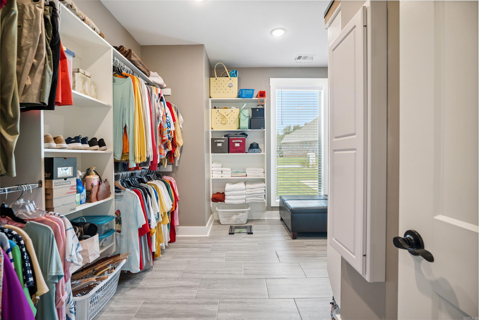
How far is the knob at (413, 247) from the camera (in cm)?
58.7
